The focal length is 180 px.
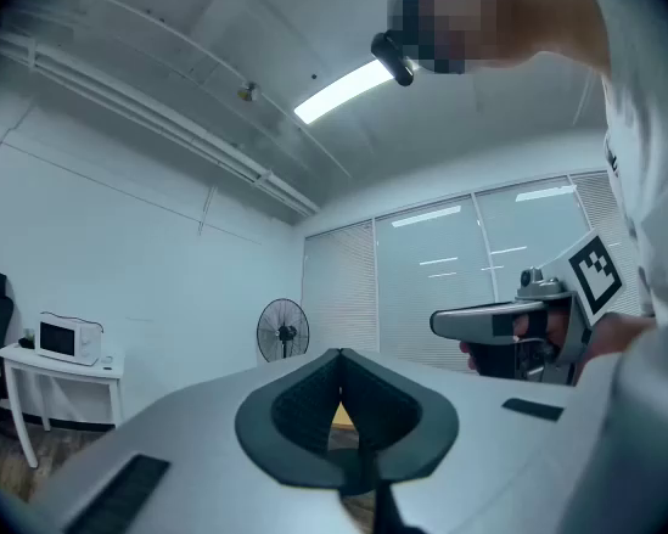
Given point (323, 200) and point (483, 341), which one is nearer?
point (483, 341)

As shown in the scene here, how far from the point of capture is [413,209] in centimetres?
195.5

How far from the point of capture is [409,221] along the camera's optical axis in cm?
195.4

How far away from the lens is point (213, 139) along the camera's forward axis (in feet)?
4.644

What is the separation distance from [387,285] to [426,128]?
233.0 cm

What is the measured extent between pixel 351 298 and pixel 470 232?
1.487m

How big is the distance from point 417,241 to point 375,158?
150.2 cm

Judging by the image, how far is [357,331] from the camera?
201.9 centimetres

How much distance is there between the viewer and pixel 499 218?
55.12 inches

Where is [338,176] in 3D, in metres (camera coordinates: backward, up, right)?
(-2.783, 1.459, 0.072)

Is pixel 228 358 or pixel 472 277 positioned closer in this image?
pixel 472 277

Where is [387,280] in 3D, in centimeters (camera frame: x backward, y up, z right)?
(-195.6, -14.8, 58.5)

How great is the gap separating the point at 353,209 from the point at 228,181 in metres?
1.776

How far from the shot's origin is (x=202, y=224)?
6.106ft

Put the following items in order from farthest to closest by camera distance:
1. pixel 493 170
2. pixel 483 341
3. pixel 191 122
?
pixel 493 170, pixel 191 122, pixel 483 341

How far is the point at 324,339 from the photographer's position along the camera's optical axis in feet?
7.361

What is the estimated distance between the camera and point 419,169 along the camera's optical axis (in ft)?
6.646

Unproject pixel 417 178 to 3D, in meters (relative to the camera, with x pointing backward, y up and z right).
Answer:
(-2.010, 1.103, 1.035)

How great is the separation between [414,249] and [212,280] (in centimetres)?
227.8

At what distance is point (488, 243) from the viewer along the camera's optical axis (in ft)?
4.693

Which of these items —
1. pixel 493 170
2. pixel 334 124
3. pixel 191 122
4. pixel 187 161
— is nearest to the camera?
pixel 191 122

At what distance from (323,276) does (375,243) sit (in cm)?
83.3

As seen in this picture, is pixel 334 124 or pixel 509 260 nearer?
pixel 509 260
